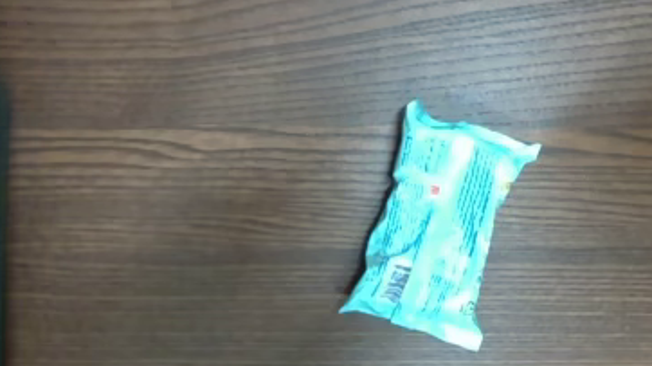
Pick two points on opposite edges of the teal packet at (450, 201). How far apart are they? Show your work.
Physical size ≈ 12.0 cm
Edge pixels: (410, 327), (475, 126)
Size in pixels = √((475 - 410)² + (327 - 126)²) = 211 px
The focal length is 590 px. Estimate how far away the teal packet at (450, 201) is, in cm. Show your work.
Distance = focal length × physical size / size in pixels = 590 × 12.0 / 211 = 33.6 cm
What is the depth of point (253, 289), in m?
0.350
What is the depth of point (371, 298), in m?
0.334
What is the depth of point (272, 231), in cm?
34.9
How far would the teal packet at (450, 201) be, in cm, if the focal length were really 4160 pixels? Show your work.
Distance = focal length × physical size / size in pixels = 4160 × 12.0 / 211 = 236.6 cm
